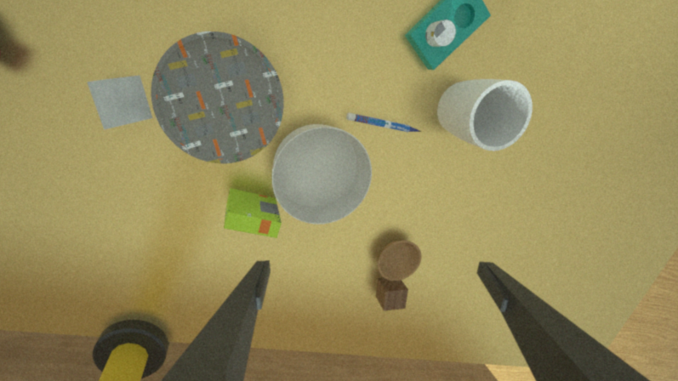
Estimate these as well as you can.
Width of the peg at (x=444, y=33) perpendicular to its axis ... 1.0 inches
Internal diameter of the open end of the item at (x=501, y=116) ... 2.6 inches
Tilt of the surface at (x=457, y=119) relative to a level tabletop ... 88°
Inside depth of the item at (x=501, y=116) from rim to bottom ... 3.0 inches
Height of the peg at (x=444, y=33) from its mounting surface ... 0.7 inches
